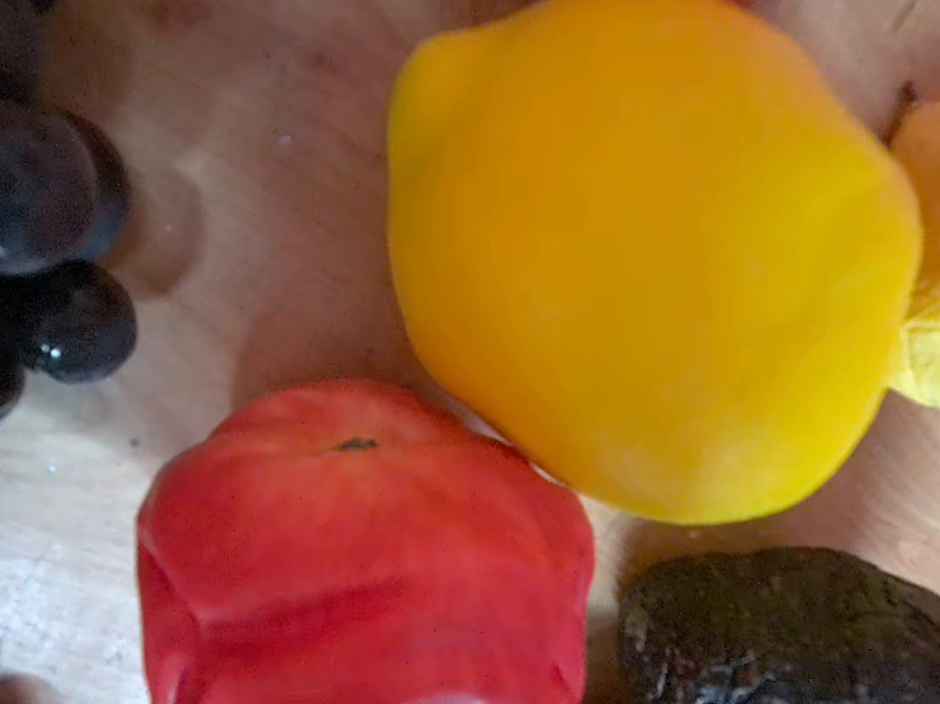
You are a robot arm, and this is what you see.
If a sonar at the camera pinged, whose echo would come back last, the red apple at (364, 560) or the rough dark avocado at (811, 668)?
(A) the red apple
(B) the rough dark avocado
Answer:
(B)
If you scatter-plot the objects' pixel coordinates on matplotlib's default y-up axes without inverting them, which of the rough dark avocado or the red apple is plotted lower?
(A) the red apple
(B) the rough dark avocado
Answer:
(A)
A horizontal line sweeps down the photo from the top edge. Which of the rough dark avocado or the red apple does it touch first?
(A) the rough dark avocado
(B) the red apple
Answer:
(B)
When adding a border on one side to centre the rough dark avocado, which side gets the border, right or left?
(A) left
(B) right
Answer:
(B)
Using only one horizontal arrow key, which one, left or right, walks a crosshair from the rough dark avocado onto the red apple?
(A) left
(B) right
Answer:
(A)
